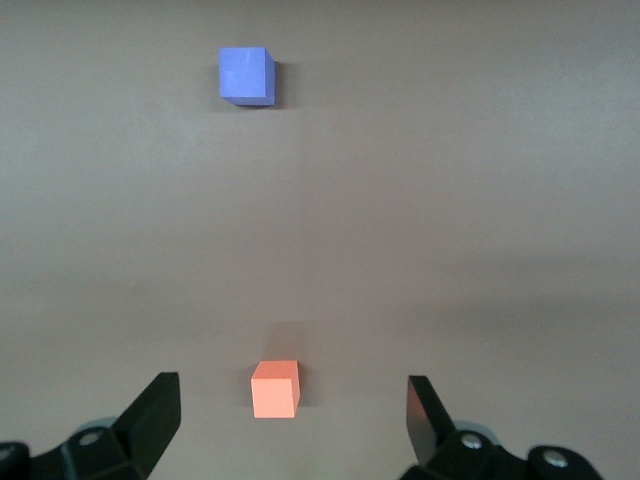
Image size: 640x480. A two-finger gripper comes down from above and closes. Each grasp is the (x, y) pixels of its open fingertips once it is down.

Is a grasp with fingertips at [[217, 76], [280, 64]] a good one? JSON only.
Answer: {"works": true}

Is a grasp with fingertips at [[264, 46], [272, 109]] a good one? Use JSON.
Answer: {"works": true}

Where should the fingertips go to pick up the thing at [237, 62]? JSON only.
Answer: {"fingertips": [[237, 46], [249, 111]]}

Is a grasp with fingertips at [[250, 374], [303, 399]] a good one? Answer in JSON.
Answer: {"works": true}

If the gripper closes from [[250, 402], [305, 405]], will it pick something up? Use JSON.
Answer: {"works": true}

